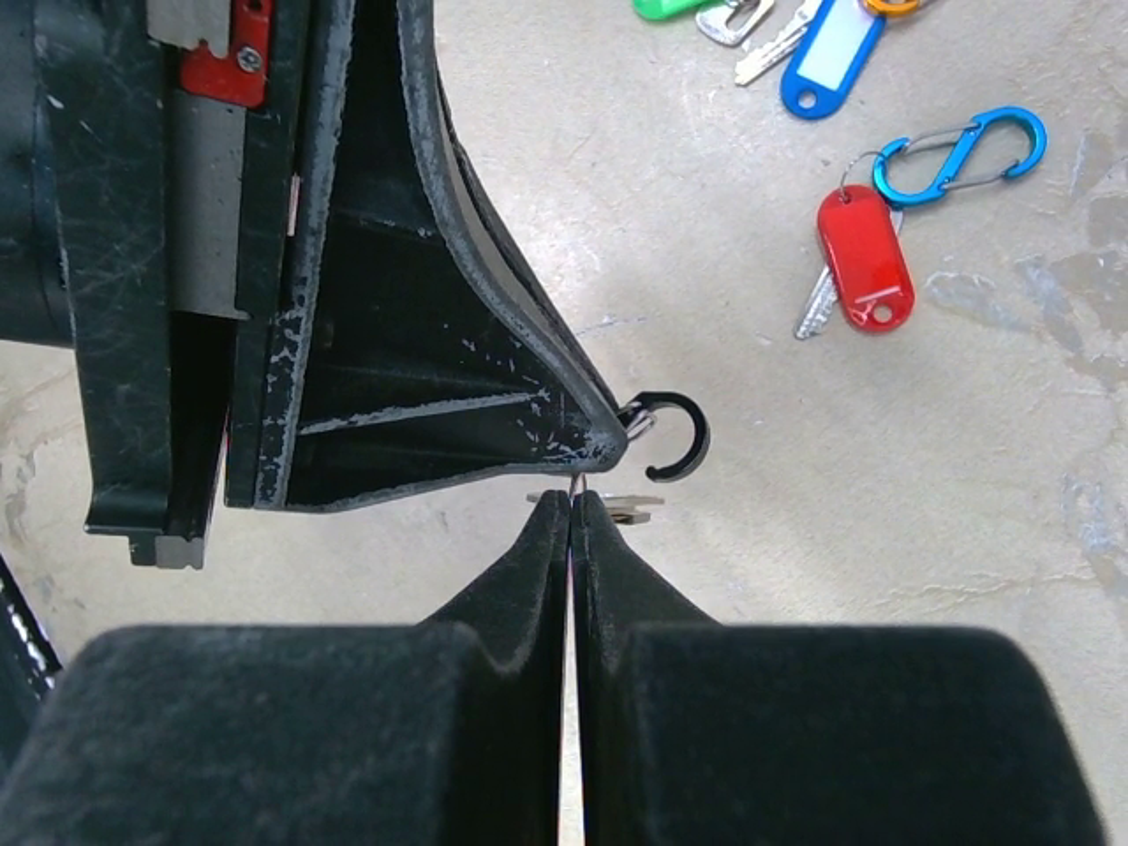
Operator: is the blue-tagged key @ (843, 34) left or right of the thin black hook in this picture?
Robot: Right
Operator: Considering the gripper fingers open to 0.04 m, is the red-tagged key @ (855, 228) too wide to fit between them?
Robot: No
Operator: From the camera's view, to reach the thin black hook, which way must the blue clip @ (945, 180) travel horizontally?
Robot: Left
Operator: Moving the thin black hook toward the red-tagged key @ (855, 228): is that a move to the left or to the right in this view?
Robot: Right
Operator: To place the blue clip at the small silver key @ (769, 53), which direction across the image would it travel, left or right?
Robot: Left
Operator: Which way does the blue-tagged key @ (843, 34) have to go in the picture to reach the blue clip? Up or down?
Robot: Down
